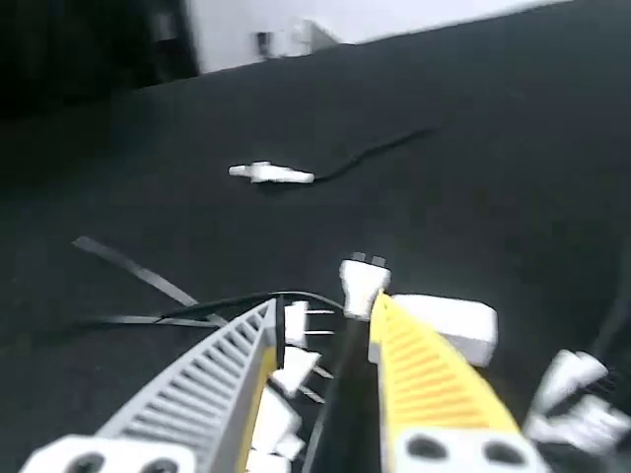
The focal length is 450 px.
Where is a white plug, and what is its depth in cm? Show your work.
Pixel: (361, 283)
Endpoints: (353, 318), (367, 263)
Span in the image = √((367 - 353)² + (318 - 263)²) = 57 px
Physical span ≈ 3.5 cm
Depth = focal length × physical span / span in the image = 450 × 3.5 / 57 = 27.6 cm
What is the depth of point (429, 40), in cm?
50.1
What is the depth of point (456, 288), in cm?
27.7
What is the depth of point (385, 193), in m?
0.332
